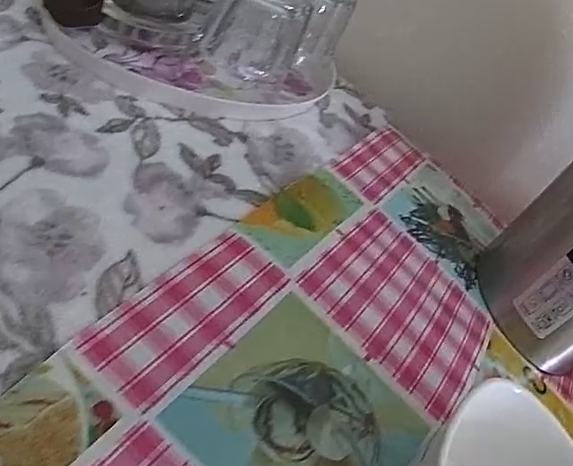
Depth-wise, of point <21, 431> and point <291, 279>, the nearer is point <21, 431>.
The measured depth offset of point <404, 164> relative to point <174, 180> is fourteen centimetres.
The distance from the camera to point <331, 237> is thirty-five centimetres.
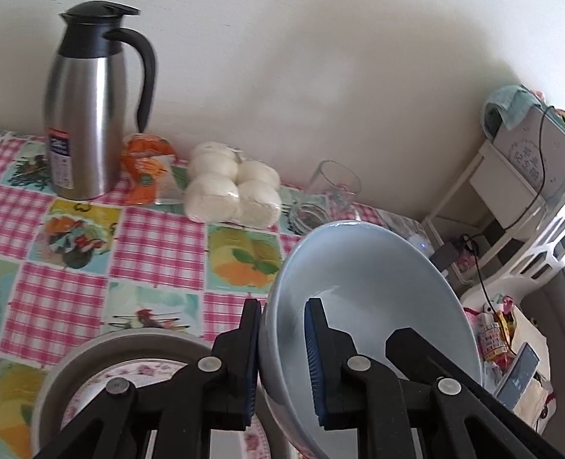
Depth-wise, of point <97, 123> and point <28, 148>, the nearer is point <97, 123>.
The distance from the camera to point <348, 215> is forty-seven centimetres.
